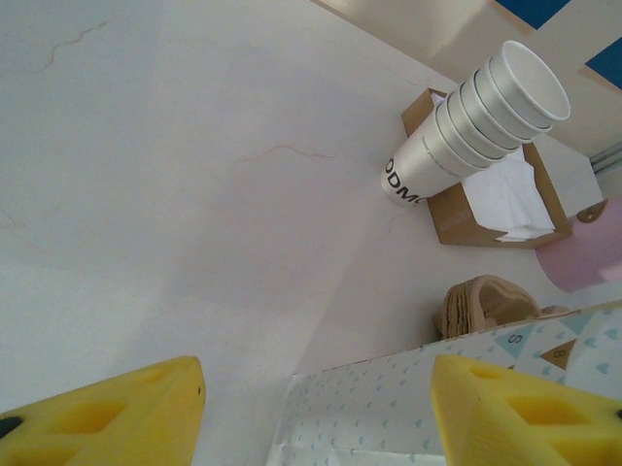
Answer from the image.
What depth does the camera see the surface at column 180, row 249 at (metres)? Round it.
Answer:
0.32 metres
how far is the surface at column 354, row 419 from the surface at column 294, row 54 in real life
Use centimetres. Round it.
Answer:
45 centimetres
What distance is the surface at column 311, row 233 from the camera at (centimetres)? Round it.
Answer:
39 centimetres
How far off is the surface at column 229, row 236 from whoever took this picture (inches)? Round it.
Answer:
14 inches
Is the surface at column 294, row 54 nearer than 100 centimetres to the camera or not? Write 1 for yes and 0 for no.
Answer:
1
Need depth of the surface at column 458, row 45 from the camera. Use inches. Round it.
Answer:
25 inches
